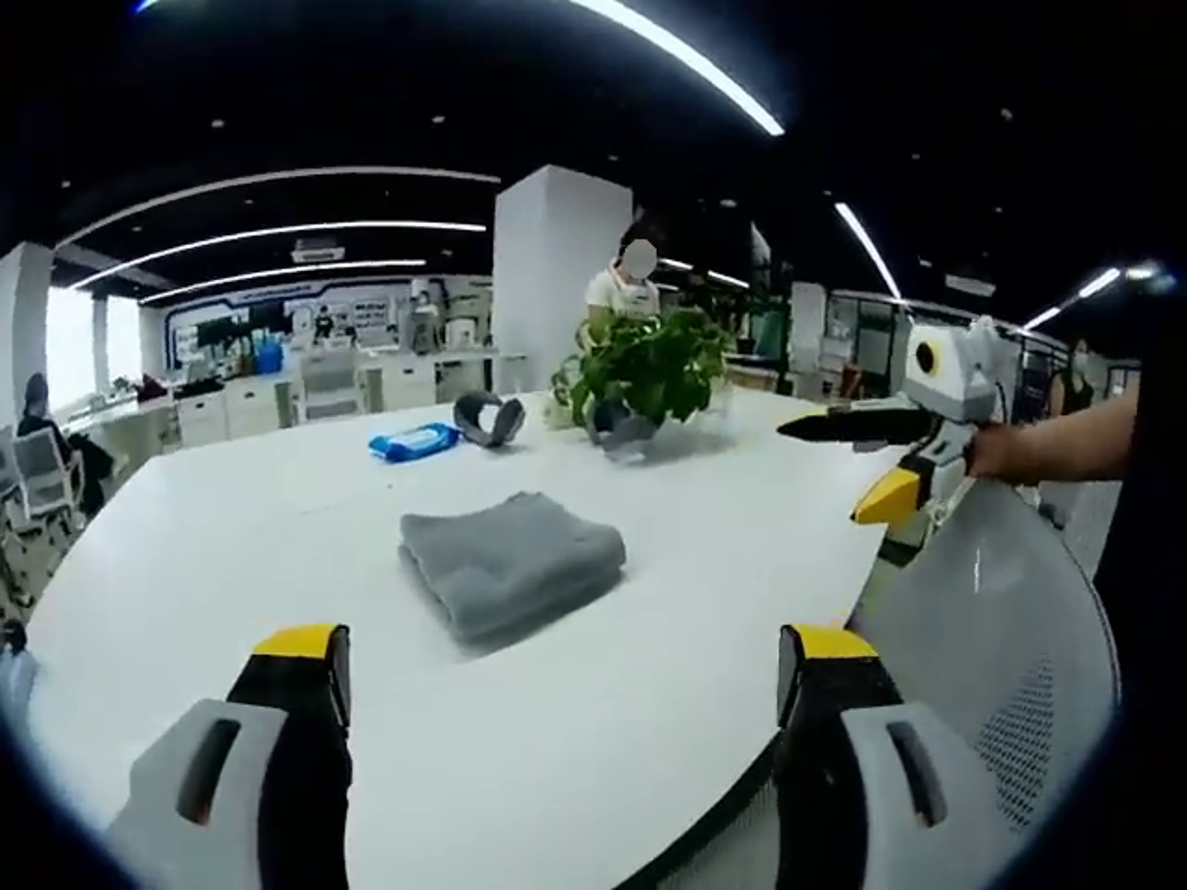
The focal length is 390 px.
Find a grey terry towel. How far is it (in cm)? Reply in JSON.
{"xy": [516, 560], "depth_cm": 34.4}
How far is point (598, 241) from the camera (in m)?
3.408
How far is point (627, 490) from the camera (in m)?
0.599
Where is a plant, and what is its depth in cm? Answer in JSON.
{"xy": [657, 366], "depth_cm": 74.5}
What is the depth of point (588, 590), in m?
0.360
